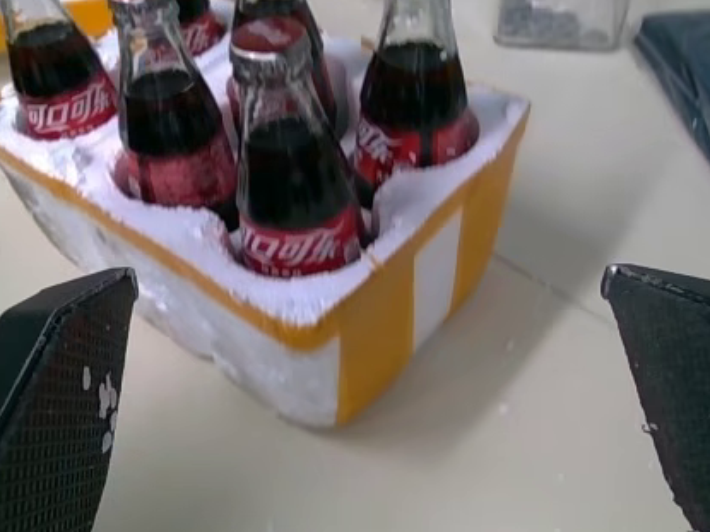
Q: How far away does the bottles at (245, 101) sit from the point where this was shot? Measure in centimeters. Digits only.
A: 23.6
Q: Give an estimate of the distance between the bottles at (245, 101) and the surface at (165, 216). Measure in centimeters. Digits only.
A: 8.0
Q: Please report how much more distance separates the camera from the surface at (404, 112) than from the surface at (259, 100). Measure in centimeters. Digits only.
A: 6.5
